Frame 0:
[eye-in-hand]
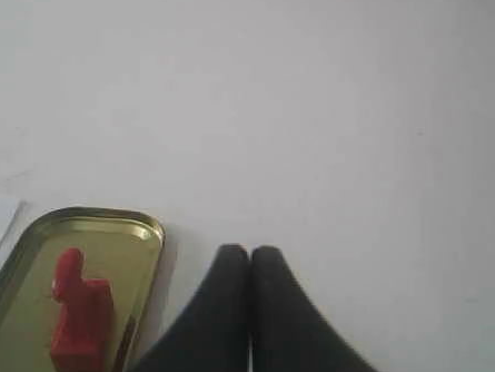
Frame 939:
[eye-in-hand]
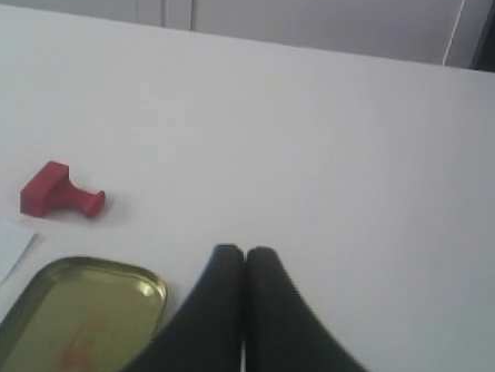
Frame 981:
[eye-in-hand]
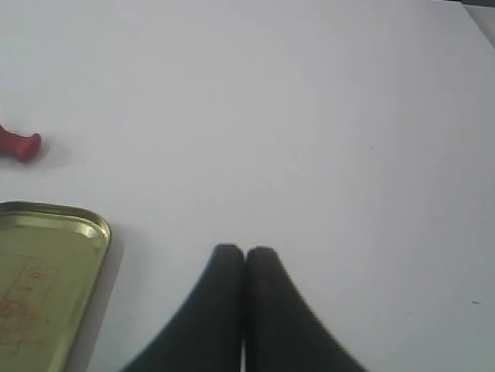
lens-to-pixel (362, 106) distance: 18.7 inches
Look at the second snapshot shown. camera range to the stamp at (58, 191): 16.6 inches
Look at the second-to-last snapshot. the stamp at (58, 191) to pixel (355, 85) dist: 14.1 inches
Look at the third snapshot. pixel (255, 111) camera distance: 18.0 inches
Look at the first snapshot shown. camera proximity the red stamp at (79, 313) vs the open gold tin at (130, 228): the red stamp
